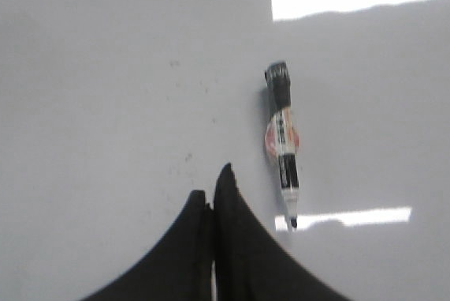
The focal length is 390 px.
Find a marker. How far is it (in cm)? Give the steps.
Location: (281, 137)
Edges: (282, 62), (282, 196)
Size in pixels = 196 − 62 = 134 px
Actual size ≈ 11.5 cm
Distance from the camera = focal length × actual size ÷ size in pixels = 390 × 11.5 ÷ 134 = 33.5 cm
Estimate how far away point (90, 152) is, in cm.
36.0
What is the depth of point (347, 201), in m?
0.328
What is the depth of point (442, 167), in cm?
32.9
